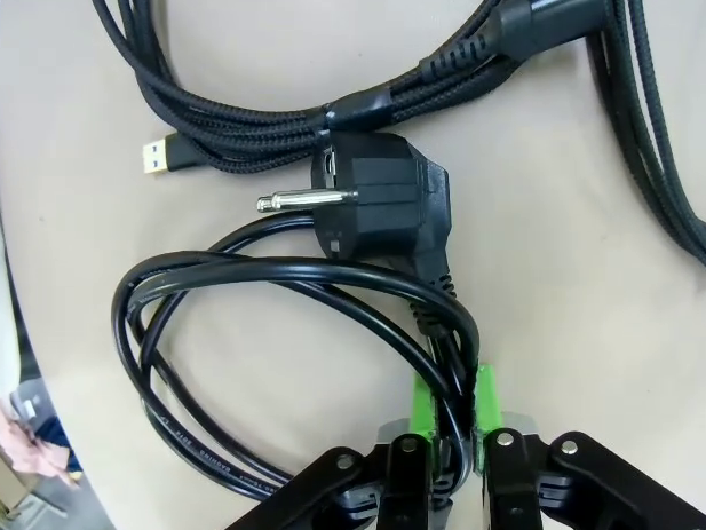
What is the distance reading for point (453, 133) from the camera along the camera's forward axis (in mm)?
129

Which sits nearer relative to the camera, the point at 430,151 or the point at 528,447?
the point at 528,447

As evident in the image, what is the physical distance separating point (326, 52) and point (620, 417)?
189mm

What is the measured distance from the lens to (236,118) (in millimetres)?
126

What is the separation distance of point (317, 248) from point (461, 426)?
8.0cm

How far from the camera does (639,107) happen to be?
10.3 centimetres

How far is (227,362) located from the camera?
0.576ft

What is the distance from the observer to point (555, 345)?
14.4cm

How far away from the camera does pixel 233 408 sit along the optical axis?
0.603 feet

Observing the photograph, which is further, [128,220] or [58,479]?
[58,479]

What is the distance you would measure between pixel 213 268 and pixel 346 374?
0.07 meters

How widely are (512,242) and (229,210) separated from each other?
104 millimetres

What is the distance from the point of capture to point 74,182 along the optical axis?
164 mm

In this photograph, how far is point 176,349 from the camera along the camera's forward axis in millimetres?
180

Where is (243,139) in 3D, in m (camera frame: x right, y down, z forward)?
(-0.036, -0.041, 0.128)

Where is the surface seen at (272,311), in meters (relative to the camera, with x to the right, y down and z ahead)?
(-0.032, 0.019, 0.163)

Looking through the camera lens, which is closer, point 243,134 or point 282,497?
point 282,497

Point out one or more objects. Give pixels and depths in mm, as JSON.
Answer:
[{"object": "coil", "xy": [212, 271], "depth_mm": 124}, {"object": "black plug", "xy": [378, 205], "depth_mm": 107}]
